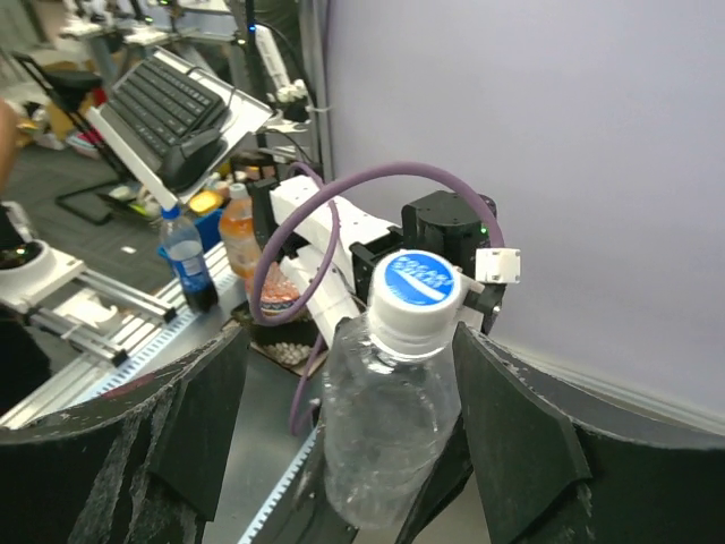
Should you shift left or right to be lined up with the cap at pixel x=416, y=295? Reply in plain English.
It's right for the cap at pixel x=416, y=295.
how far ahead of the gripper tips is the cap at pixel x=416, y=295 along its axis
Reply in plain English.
0.007 m or so.
